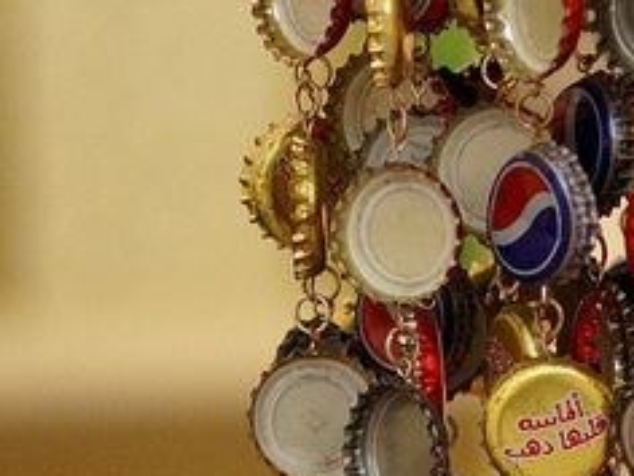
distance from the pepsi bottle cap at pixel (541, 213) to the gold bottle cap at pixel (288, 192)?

0.094 metres

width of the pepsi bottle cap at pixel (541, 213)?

0.030 metres

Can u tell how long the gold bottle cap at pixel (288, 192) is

0.035 metres

